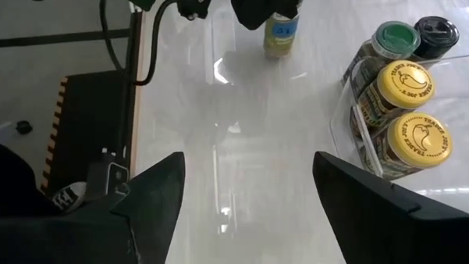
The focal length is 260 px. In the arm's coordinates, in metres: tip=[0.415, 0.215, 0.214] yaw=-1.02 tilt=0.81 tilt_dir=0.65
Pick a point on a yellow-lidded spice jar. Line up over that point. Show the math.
Yellow-lidded spice jar: pixel (399, 91)
Going straight down, the gripper lands at: (259, 216)
Offset right in the picture: about 0.137 m
Offset up in the picture: about 0.099 m
Picture right, in the arm's axes = (cos(yaw), sin(yaw)) = (cos(-1.02), sin(-1.02)) = (0.523, -0.852)
Picture up, in the arm's axes = (-sin(yaw), cos(yaw)) = (0.852, 0.523)
Move = offset right * picture right + offset up * picture up = 0.137 * (0.523, -0.852) + 0.099 * (0.852, 0.523) = (0.156, -0.065) m
Goal = tip + move = (0.415, 0.215) + (0.156, -0.065) = (0.571, 0.150) m
Distance to move = sqrt(0.156^2 + (-0.065)^2) = 0.169 m
Lined up before moving (within 0.02 m)? 0.169 >= 0.02, so no
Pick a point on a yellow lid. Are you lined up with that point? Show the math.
Yellow lid: pixel (421, 143)
Going straight down, the gripper lands at: (259, 216)
Offset right in the picture: about 0.141 m
Offset up in the picture: about 0.048 m
Picture right, in the arm's axes = (cos(yaw), sin(yaw)) = (cos(-1.02), sin(-1.02)) = (0.523, -0.852)
Picture up, in the arm's axes = (-sin(yaw), cos(yaw)) = (0.852, 0.523)
Move = offset right * picture right + offset up * picture up = 0.141 * (0.523, -0.852) + 0.048 * (0.852, 0.523) = (0.115, -0.095) m
Goal = tip + move = (0.415, 0.215) + (0.115, -0.095) = (0.530, 0.120) m
Distance to move = sqrt(0.115^2 + (-0.095)^2) = 0.149 m
Lined up (within 0.02 m)? 0.149 >= 0.02, so no
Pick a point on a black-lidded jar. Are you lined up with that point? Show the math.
Black-lidded jar: pixel (438, 30)
Going straight down, the gripper lands at: (259, 216)
Offset right in the picture: about 0.202 m
Offset up in the picture: about 0.178 m
Picture right, in the arm's axes = (cos(yaw), sin(yaw)) = (cos(-1.02), sin(-1.02)) = (0.523, -0.852)
Picture up, in the arm's axes = (-sin(yaw), cos(yaw)) = (0.852, 0.523)
Move = offset right * picture right + offset up * picture up = 0.202 * (0.523, -0.852) + 0.178 * (0.852, 0.523) = (0.257, -0.079) m
Goal = tip + move = (0.415, 0.215) + (0.257, -0.079) = (0.672, 0.136) m
Distance to move = sqrt(0.257^2 + (-0.079)^2) = 0.269 m
Lined up (within 0.02 m)? 0.269 >= 0.02, so no
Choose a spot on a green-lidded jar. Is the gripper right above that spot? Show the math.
Green-lidded jar: pixel (392, 44)
Going straight down, the gripper lands at: (259, 216)
Offset right in the picture: about 0.149 m
Offset up in the picture: about 0.160 m
Picture right, in the arm's axes = (cos(yaw), sin(yaw)) = (cos(-1.02), sin(-1.02)) = (0.523, -0.852)
Picture up, in the arm's axes = (-sin(yaw), cos(yaw)) = (0.852, 0.523)
Move = offset right * picture right + offset up * picture up = 0.149 * (0.523, -0.852) + 0.160 * (0.852, 0.523) = (0.214, -0.043) m
Goal = tip + move = (0.415, 0.215) + (0.214, -0.043) = (0.629, 0.172) m
Distance to move = sqrt(0.214^2 + (-0.043)^2) = 0.218 m
Lined up (within 0.02 m)? 0.218 >= 0.02, so no
